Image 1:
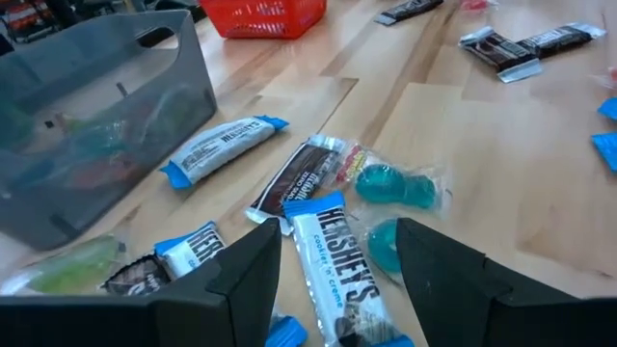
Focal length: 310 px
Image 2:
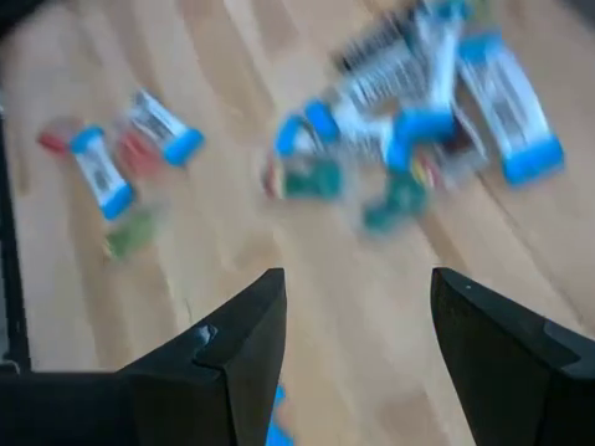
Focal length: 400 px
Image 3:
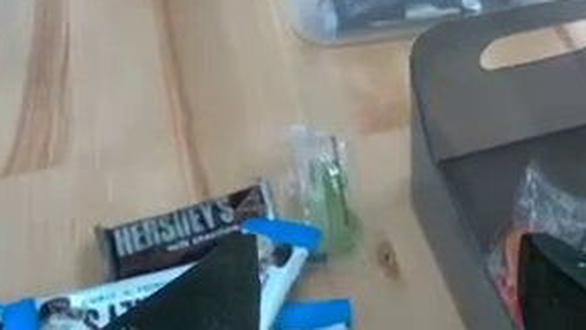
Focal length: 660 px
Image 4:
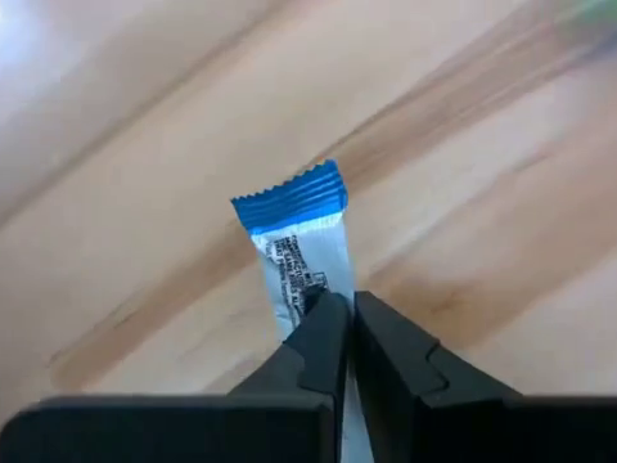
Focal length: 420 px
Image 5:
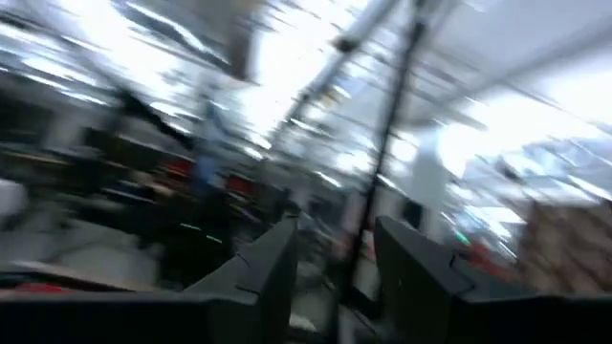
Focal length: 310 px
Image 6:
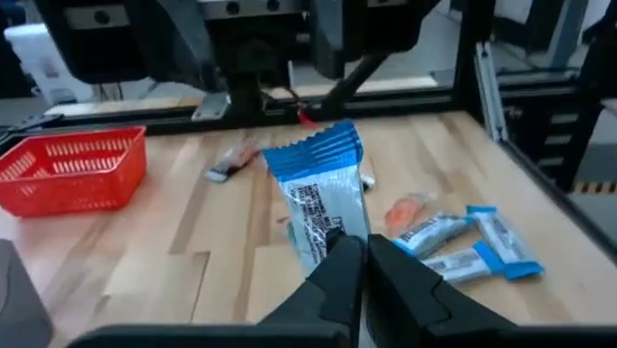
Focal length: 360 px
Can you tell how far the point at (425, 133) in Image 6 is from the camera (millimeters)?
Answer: About 532 mm.
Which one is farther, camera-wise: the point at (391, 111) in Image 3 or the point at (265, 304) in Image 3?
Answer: The point at (391, 111) in Image 3.
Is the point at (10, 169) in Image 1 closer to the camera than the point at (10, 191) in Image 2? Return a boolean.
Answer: True
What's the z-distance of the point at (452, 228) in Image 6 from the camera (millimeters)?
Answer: About 335 mm.
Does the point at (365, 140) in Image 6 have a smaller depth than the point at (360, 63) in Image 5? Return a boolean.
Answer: True
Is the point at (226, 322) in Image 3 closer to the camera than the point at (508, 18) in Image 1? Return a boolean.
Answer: True
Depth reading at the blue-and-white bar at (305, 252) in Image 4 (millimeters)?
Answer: About 109 mm.
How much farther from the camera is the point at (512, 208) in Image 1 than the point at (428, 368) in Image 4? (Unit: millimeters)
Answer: 91 mm.
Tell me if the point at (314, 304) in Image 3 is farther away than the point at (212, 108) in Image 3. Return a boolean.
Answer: False
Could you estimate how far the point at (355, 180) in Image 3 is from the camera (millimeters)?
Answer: About 308 mm.
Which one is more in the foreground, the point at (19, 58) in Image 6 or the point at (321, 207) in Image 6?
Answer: The point at (321, 207) in Image 6.
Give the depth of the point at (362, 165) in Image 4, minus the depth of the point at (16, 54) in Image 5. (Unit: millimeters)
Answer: -3073 mm.
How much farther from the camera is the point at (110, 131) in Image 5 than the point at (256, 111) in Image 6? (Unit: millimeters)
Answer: 2526 mm.
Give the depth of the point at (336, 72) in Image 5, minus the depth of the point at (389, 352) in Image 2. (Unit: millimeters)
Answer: 2898 mm.
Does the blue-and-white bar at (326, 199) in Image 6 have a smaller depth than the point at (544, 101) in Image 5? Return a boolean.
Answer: True
